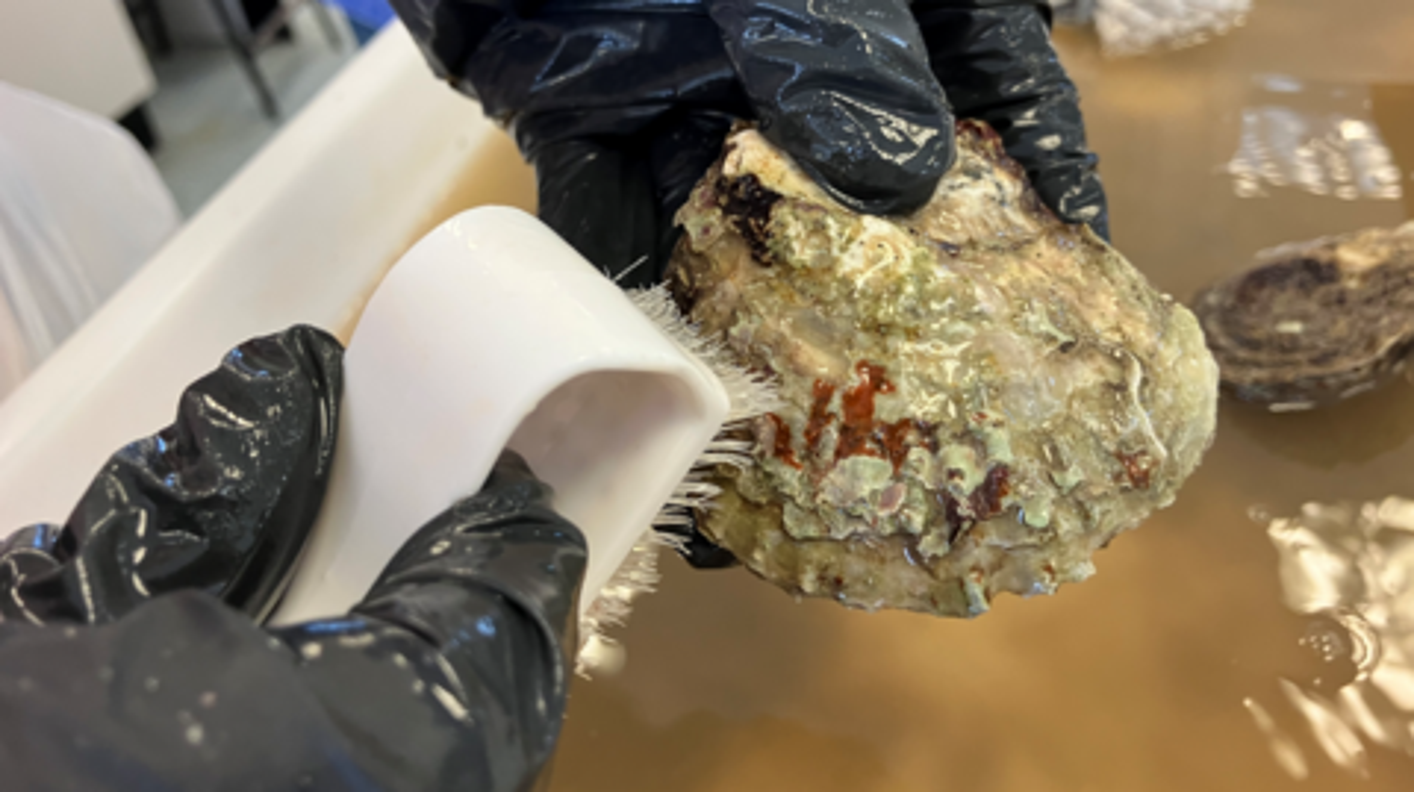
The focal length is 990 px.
the oyster @ [935, 381] depth from viewpoint (mm) ... 219
more distant: pixel [487, 269] or pixel [502, 16] ... pixel [502, 16]
the white brush bristles @ [687, 493] depth (mm) ... 236
pixel [1079, 407] depth (from camera) (mm) ... 220
